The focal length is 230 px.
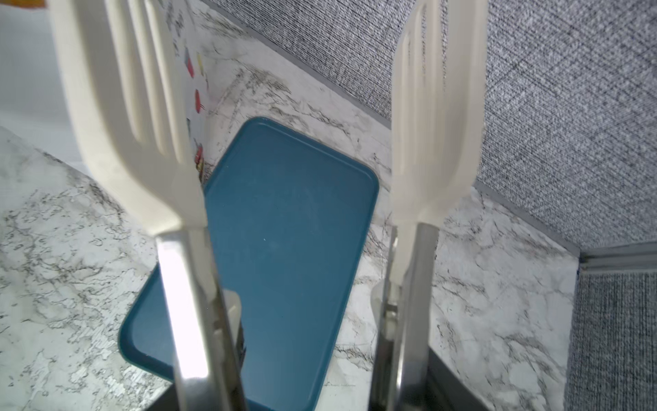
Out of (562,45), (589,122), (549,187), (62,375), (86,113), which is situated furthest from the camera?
(549,187)

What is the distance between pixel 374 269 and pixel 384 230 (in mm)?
65

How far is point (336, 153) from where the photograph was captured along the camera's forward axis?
426 mm

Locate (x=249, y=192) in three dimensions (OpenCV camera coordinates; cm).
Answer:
(-11.3, -0.7, 37.7)

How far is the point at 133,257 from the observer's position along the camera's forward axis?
0.326m

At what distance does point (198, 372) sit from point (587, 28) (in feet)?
1.561

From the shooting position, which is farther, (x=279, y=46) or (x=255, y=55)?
(x=279, y=46)

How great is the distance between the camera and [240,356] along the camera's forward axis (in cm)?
8.8

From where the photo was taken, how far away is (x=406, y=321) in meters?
0.063

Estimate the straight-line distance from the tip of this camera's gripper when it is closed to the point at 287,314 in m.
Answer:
0.266

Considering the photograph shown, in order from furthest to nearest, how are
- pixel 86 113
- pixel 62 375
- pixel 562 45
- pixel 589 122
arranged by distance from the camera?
pixel 589 122, pixel 562 45, pixel 62 375, pixel 86 113

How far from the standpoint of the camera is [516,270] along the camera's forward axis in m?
0.432

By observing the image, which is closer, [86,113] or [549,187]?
[86,113]

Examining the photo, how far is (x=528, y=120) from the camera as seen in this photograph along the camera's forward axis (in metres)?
0.380

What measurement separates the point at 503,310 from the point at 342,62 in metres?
0.529

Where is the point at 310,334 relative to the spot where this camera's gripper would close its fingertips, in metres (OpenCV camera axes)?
(-0.010, 0.134, 0.237)

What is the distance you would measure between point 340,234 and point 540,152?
38.0 centimetres

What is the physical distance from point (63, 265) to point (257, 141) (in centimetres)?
31.1

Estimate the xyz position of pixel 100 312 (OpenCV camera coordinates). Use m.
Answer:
(-0.284, 0.142, 0.300)

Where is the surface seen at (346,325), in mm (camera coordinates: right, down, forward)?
(43, 181, 348)

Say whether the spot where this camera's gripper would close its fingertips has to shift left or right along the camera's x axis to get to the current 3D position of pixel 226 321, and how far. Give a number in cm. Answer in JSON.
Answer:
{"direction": "left", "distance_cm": 2.4}

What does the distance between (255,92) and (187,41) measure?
163mm

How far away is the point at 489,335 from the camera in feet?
1.264

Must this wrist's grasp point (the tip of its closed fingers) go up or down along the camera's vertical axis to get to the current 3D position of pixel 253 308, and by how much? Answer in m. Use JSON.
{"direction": "down", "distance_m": 0.098}

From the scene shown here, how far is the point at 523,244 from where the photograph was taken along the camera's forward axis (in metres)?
0.453

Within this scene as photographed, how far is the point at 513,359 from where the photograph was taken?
1.247ft
